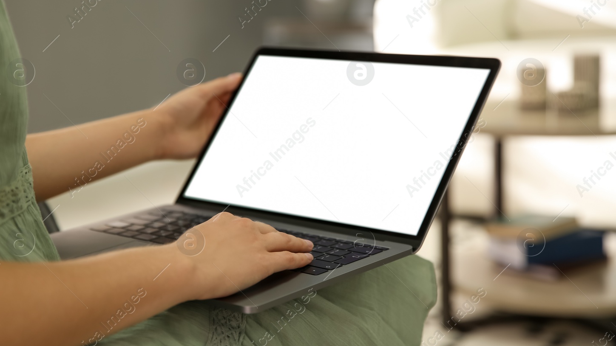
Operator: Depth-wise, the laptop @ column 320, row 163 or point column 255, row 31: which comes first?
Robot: The laptop @ column 320, row 163.
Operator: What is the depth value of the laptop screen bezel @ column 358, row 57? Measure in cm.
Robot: 88.8 centimeters.
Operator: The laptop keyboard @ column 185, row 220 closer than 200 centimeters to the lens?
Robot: Yes.
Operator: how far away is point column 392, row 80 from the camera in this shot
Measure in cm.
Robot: 85.8 centimeters.
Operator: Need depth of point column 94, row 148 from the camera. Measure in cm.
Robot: 88.9 centimeters.
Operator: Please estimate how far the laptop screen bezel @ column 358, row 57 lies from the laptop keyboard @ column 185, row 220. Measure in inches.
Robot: 8.1 inches.
